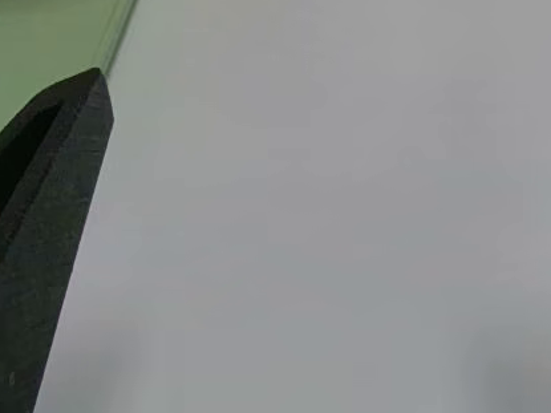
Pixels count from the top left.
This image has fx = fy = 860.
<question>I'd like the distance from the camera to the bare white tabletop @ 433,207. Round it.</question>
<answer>25cm, roughly.</answer>
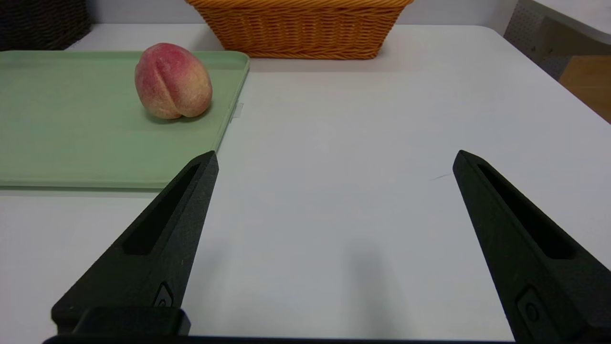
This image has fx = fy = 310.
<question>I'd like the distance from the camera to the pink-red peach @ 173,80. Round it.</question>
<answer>29cm, roughly.</answer>
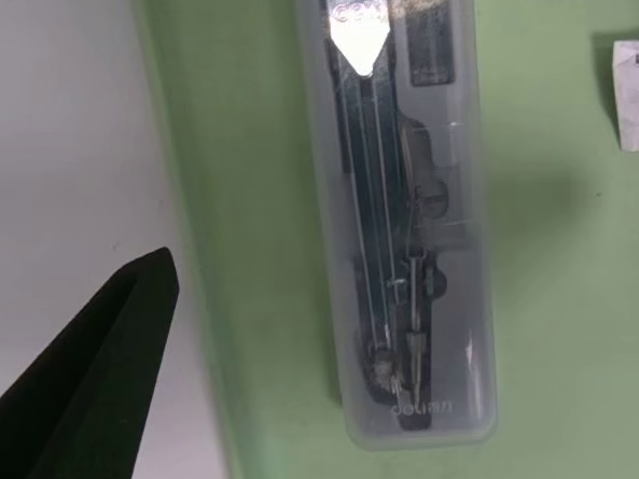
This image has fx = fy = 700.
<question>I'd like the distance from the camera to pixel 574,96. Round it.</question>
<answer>15cm, roughly.</answer>
